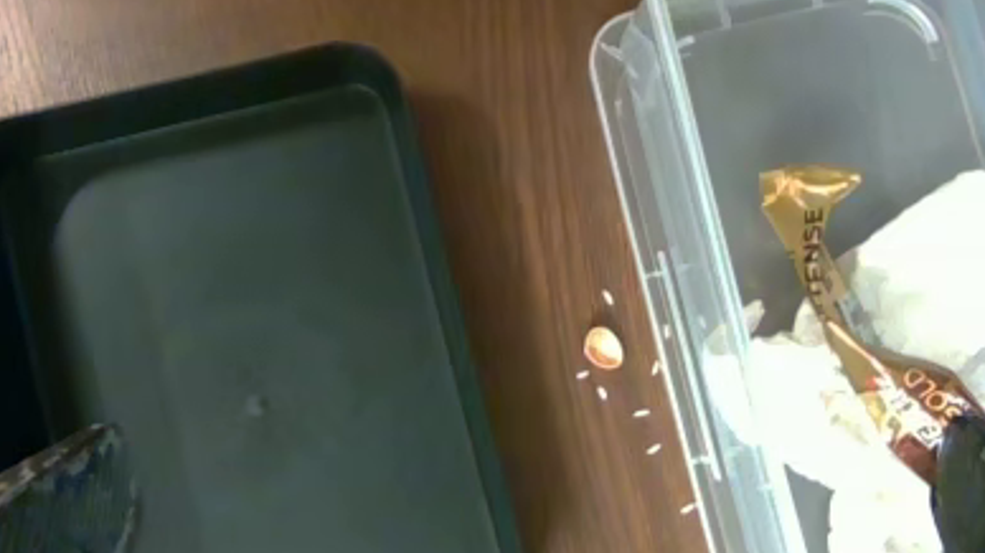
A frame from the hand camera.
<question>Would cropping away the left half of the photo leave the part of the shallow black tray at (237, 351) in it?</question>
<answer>No.</answer>
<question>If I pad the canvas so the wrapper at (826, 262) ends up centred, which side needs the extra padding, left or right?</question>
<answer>Right.</answer>
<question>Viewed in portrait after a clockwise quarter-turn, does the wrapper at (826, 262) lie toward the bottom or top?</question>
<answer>Bottom.</answer>
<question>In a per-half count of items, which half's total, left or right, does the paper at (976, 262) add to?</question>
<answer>Right.</answer>
